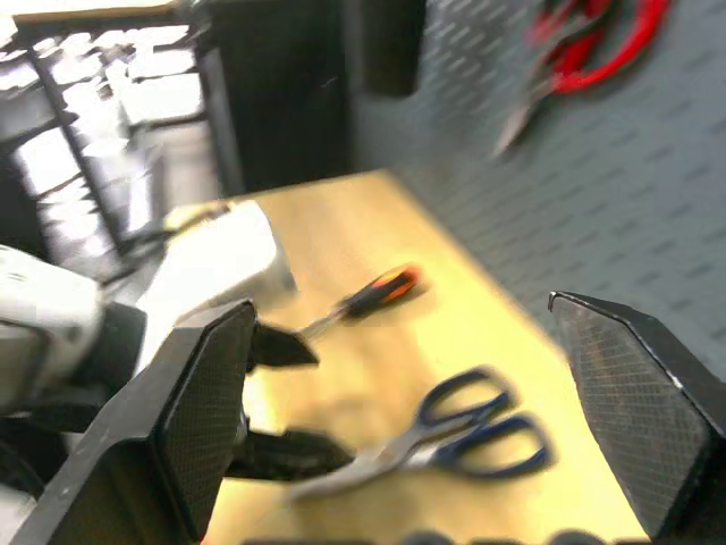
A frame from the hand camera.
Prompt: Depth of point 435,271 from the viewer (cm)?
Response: 44.2cm

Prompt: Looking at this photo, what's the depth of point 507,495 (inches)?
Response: 10.6in

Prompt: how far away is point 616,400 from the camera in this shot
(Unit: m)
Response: 0.080m

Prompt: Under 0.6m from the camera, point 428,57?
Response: yes

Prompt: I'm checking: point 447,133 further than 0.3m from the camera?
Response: yes

